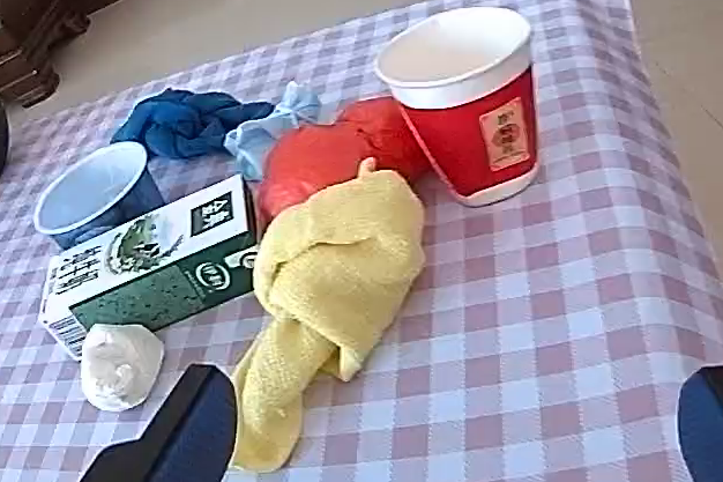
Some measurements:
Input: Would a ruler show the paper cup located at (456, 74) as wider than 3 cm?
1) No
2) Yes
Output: 2) Yes
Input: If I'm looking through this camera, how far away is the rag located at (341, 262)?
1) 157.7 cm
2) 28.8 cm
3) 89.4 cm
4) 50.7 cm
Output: 2) 28.8 cm
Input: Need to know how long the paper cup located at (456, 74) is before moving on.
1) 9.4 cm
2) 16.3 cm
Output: 1) 9.4 cm
